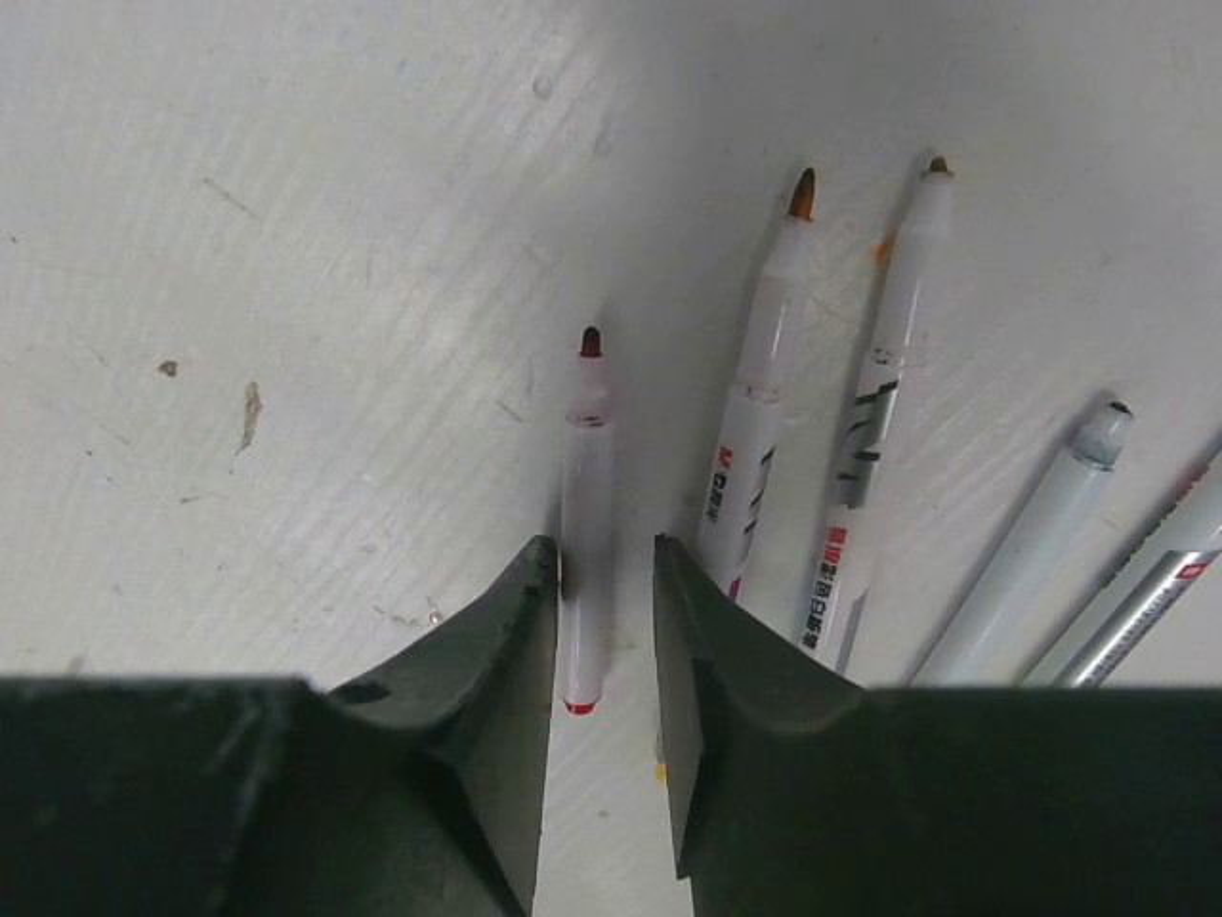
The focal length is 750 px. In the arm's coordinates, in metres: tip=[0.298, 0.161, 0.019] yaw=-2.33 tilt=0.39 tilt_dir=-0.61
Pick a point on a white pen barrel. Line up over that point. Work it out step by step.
White pen barrel: at (587, 572)
Where the gripper would land: (606, 551)
Error right in the picture: about -0.004 m
Error up in the picture: about -0.003 m
Picture right, in the arm's axes = (cos(yaw), sin(yaw)) = (cos(-2.33), sin(-2.33)) = (-0.688, -0.725)
Picture up, in the arm's axes = (-sin(yaw), cos(yaw)) = (0.725, -0.688)
Move = error right * picture right + error up * picture up = -0.004 * (-0.688, -0.725) + (-0.003) * (0.725, -0.688) = (0.001, 0.005) m
New position = tip + move = (0.298, 0.161) + (0.001, 0.005) = (0.299, 0.166) m
Distance to move = sqrt(0.001^2 + 0.005^2) = 0.005 m
Lined up before moving (within 0.02 m)? 0.005 < 0.02, so yes
